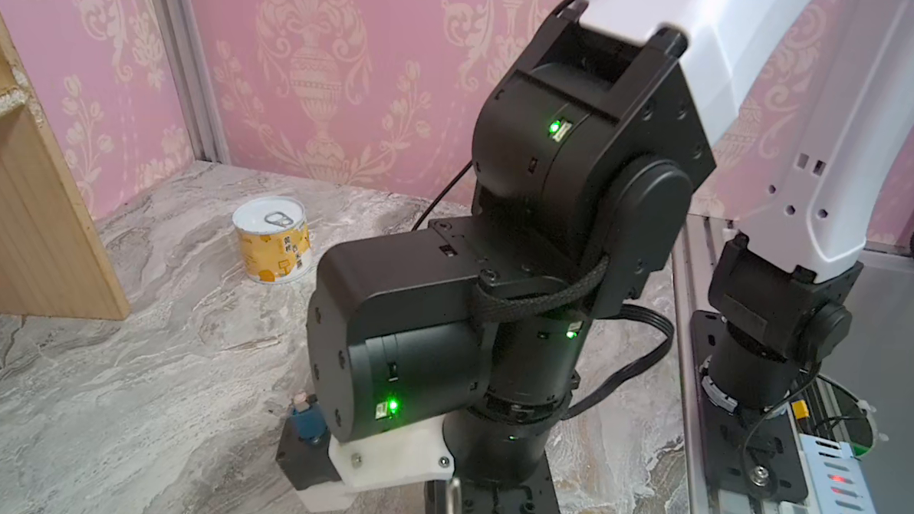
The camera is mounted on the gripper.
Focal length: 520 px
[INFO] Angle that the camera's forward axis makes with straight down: 57°
